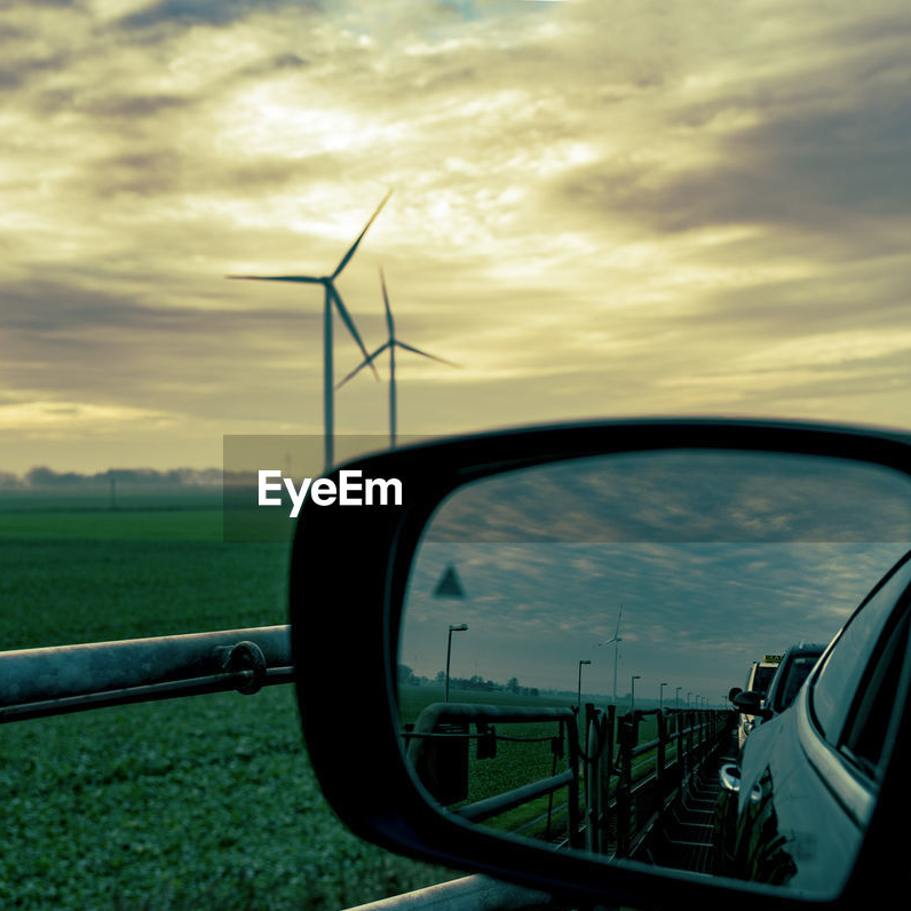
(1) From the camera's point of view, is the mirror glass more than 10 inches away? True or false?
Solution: True
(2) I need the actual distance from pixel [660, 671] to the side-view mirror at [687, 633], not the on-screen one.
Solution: 0.6 inches
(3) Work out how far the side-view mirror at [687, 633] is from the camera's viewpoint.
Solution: 20.8 inches
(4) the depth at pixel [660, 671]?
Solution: 21.0 inches
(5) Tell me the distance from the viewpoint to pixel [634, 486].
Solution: 21.4 inches
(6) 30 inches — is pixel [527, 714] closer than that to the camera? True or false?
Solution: True
